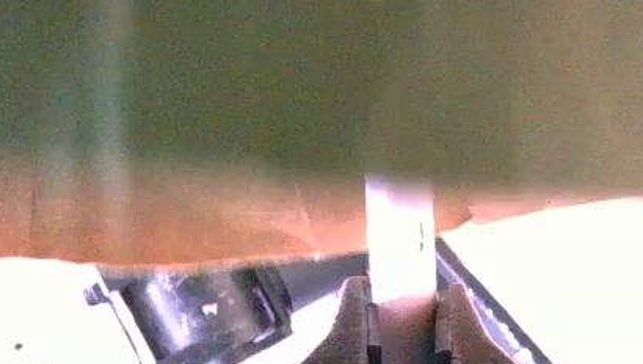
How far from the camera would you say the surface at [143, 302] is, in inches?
The surface at [143, 302] sits about 13.9 in away.
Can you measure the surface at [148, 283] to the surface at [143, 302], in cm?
They're about 1.0 cm apart.
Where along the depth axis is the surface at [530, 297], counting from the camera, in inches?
It's roughly 11.6 in from the lens.
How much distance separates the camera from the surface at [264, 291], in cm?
Somewhere near 38.2 cm.
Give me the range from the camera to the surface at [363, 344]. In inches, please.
Roughly 4.0 in.
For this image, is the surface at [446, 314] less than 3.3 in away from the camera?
no
